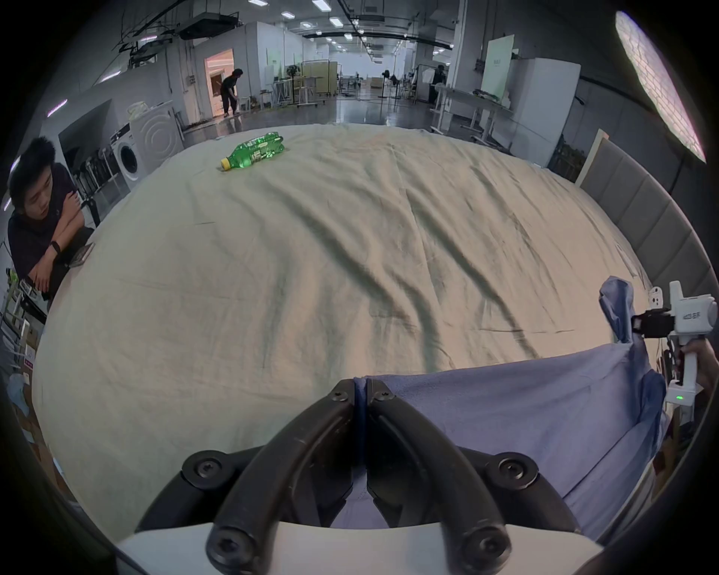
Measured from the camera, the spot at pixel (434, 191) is 32.5 centimeters away.
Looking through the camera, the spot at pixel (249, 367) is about 15.3 centimeters away.
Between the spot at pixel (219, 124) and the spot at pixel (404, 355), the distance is 591.3 centimeters.
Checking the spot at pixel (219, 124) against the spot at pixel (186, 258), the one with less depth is the spot at pixel (186, 258).
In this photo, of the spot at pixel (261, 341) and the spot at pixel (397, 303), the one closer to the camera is the spot at pixel (261, 341).
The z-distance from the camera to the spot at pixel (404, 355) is 16.6 centimeters.
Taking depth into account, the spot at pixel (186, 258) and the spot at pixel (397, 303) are 26.9 centimeters apart.
